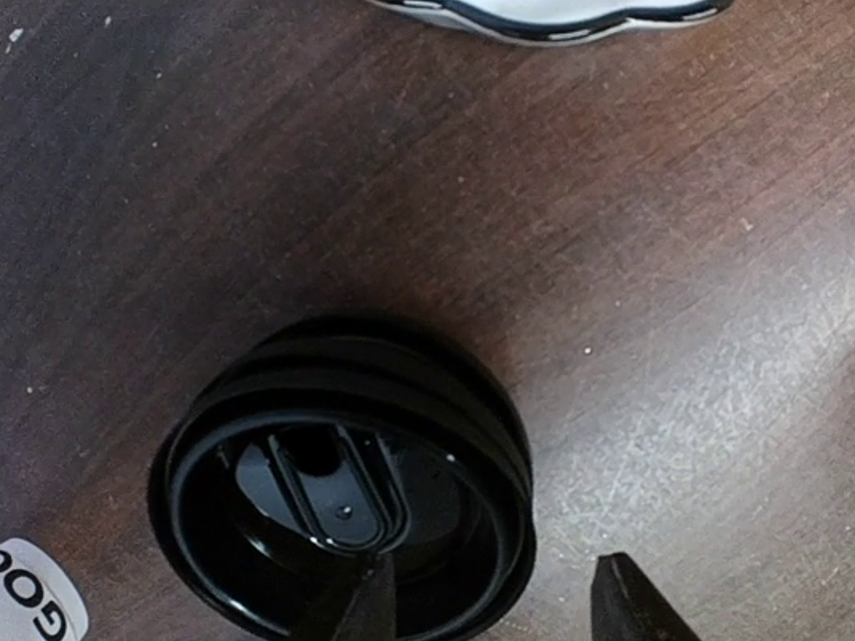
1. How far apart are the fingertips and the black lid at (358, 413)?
The fingertips are 4.1 centimeters from the black lid at (358, 413).
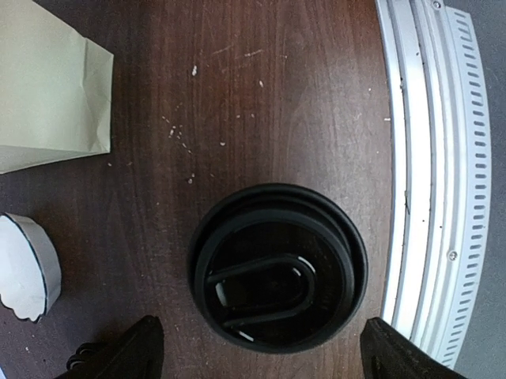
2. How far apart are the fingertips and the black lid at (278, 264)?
The fingertips are 3.1 centimeters from the black lid at (278, 264).
